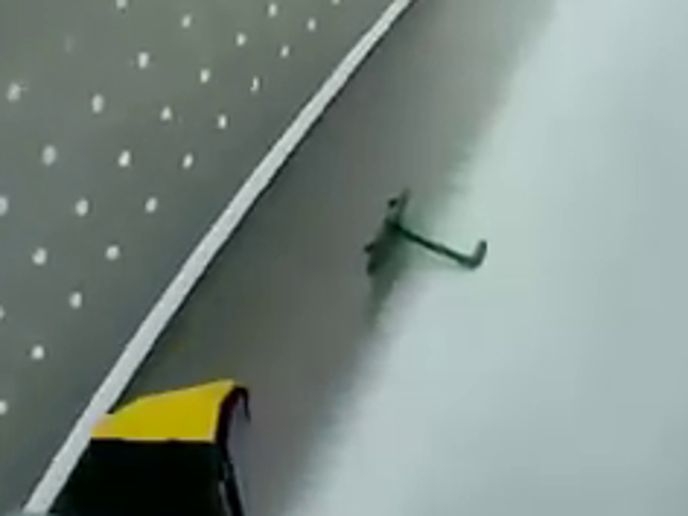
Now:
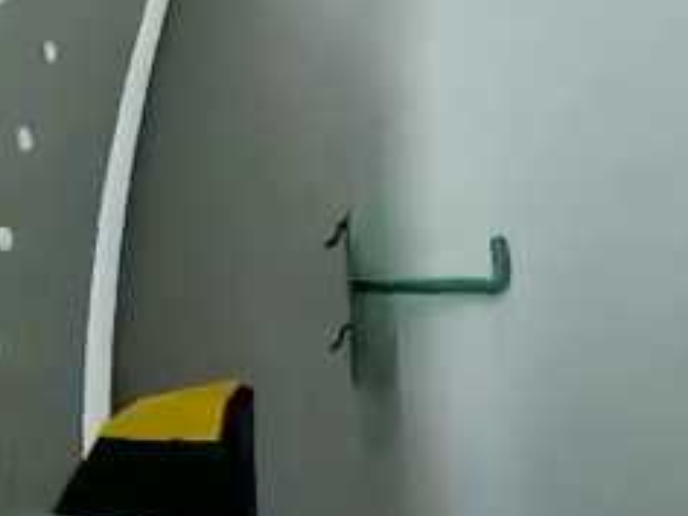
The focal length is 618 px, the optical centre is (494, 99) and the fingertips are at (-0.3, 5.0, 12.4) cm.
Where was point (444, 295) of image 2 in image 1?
[439, 255]
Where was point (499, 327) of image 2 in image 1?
[465, 286]
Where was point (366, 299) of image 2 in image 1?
[395, 245]
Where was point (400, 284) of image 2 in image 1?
[419, 237]
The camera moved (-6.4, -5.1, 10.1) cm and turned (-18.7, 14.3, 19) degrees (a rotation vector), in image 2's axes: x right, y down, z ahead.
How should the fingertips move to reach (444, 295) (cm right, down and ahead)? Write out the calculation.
Match in image 1: (439, 255)
Lens distortion: small
Without the rotation = (439, 255) rotated by (18.7, -14.3, -19) degrees = (305, 91)
Parallax in y = 91 - 295 = -204 px
Pixels from centre = 91 - 99 = -8 px
Depth = (focal length * move down - pixels from centre * move ahead) / parallax = (618 * (-5.1) - (-8) * 10.1) / (-204) = (-3151.8 - (-80.8)) / (-204) = -3071 / (-204) = 15.1 cm
Right of the camera ~ -1.3 cm
Down from the camera ~ 4.9 cm
Offset = (right, down, depth) - fingertips = (-1.3, 4.9, 15.1) - (-0.3, 5.0, 12.4) = (-1.0, -0.1, 2.7) cm
Between the fingers? no
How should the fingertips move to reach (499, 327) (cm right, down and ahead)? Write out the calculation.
Match in image 1: (465, 286)
Lens distortion: small
Without the rotation = (465, 286) rotated by (18.7, -14.3, -19) degrees = (342, 109)
Parallax in y = 109 - 327 = -218 px
Pixels from centre = 109 - 99 = 10 px
Depth = (focal length * move down - pixels from centre * move ahead) / parallax = (618 * (-5.1) - 10 * 10.1) / (-218) = (-3151.8 - 101) / (-218) = -3252.8 / (-218) = 14.9 cm
Right of the camera ~ 0.1 cm
Down from the camera ~ 5.8 cm
Offset = (right, down, depth) - fingertips = (0.1, 5.8, 14.9) - (-0.3, 5.0, 12.4) = (0.4, 0.8, 2.5) cm
Between the fingers? no
